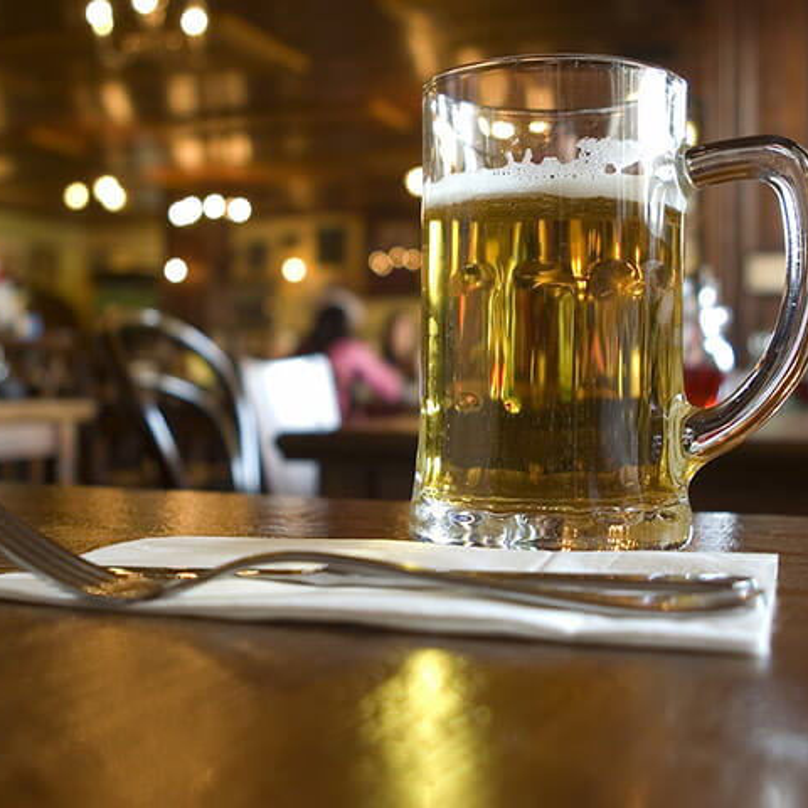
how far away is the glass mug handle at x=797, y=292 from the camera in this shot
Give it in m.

0.519 m.

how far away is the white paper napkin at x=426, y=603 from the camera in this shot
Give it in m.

0.388 m.

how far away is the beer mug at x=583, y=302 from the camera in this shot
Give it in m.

0.502 m.

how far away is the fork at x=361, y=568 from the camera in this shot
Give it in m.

0.389 m.

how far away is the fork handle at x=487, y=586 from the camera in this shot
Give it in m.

0.385 m.

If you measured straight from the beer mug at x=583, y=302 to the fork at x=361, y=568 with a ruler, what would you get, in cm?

14.5 cm.

